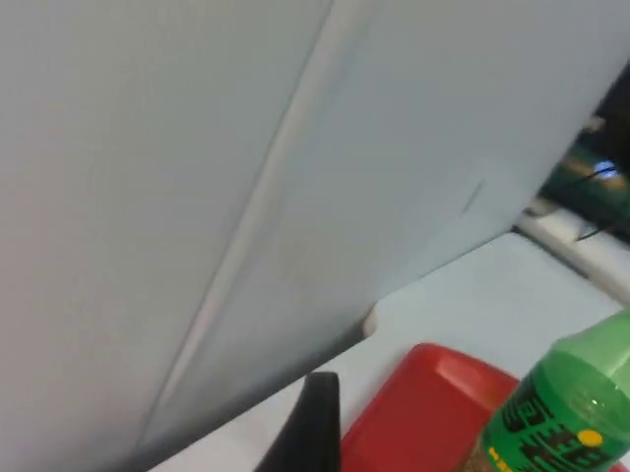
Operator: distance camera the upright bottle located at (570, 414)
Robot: 11.8 inches.
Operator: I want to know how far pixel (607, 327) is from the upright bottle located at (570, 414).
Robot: 2.0 inches.
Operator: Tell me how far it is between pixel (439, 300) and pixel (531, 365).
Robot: 4.6 inches.
